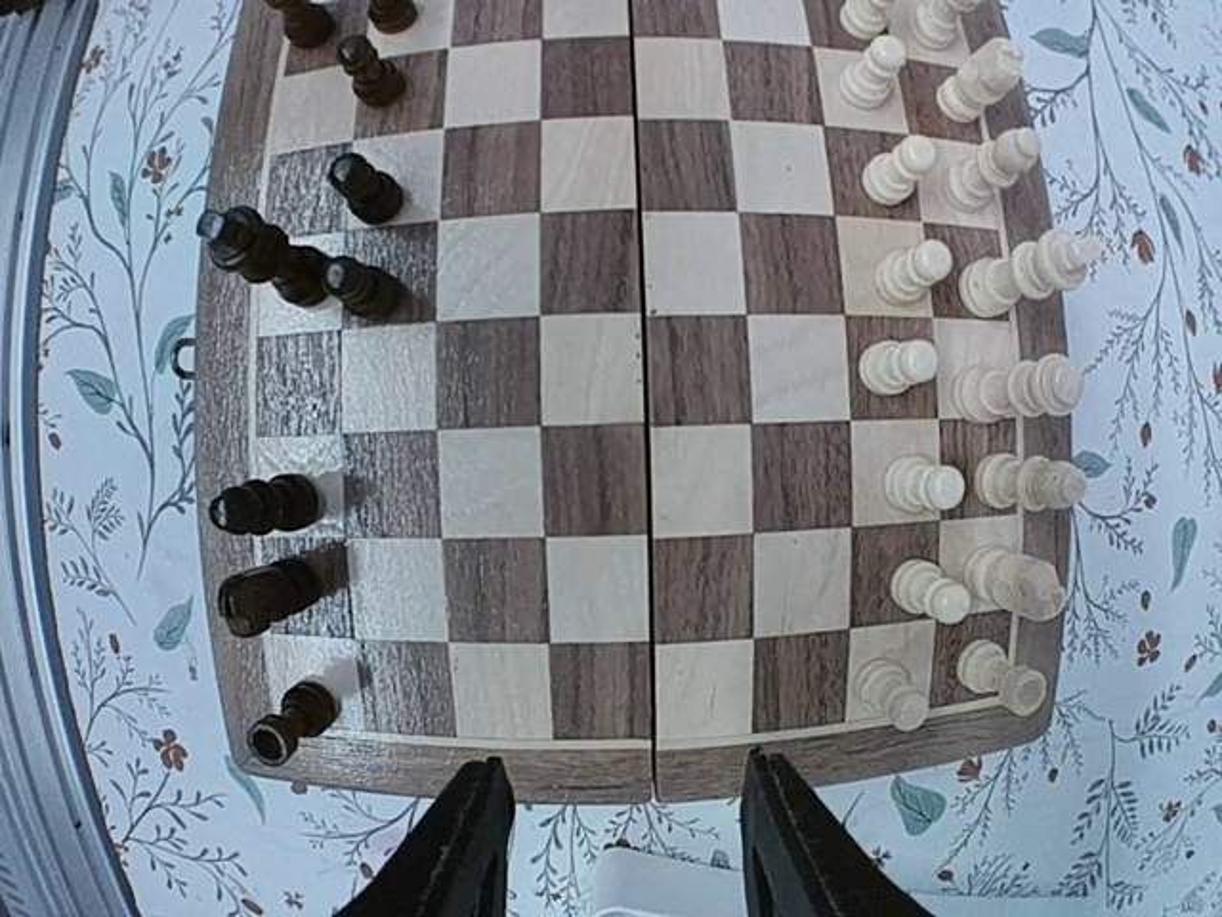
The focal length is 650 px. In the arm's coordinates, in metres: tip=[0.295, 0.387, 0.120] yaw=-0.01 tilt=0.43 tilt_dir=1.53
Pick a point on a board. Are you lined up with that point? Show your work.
Board: pixel (631, 478)
Going straight down, the gripper lands at: (616, 638)
Error right in the image ≈ 0.006 m
Error up in the image ≈ 0.045 m
Image right, in the arm's axes = (cos(yaw), sin(yaw)) = (cos(-0.01), sin(-0.01)) = (1.000, -0.010)
Image up, in the arm's axes = (-sin(yaw), cos(yaw)) = (0.010, 1.000)
Move = error right × image right + error up × image up = 0.006 × (1.000, -0.010) + 0.045 × (0.010, 1.000) = (0.006, 0.045) m
Target = tip + move = (0.295, 0.387) + (0.006, 0.045) = (0.301, 0.432) m
Length of the move = √(0.006² + 0.045²) = 0.045 m
Lined up (within 0.02 m)? 0.045 ≥ 0.02, so no
